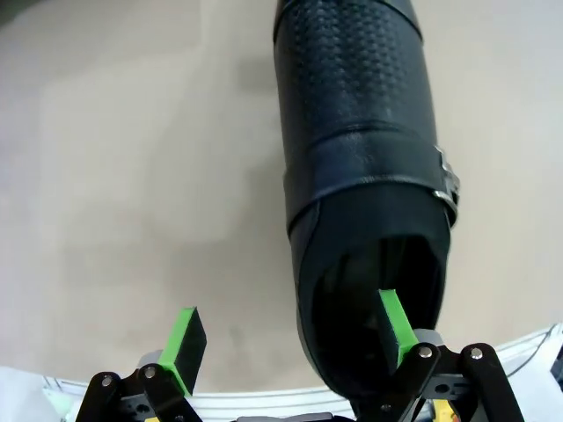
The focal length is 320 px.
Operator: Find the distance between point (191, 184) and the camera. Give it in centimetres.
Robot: 19.4 centimetres
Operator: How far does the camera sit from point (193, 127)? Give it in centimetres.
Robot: 18.2 centimetres
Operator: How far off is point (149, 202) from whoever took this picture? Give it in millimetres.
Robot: 196 millimetres
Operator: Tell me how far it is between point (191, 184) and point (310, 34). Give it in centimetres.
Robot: 11.4 centimetres
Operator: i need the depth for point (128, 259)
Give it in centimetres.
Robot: 20.9 centimetres
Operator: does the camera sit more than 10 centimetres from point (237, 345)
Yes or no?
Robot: Yes
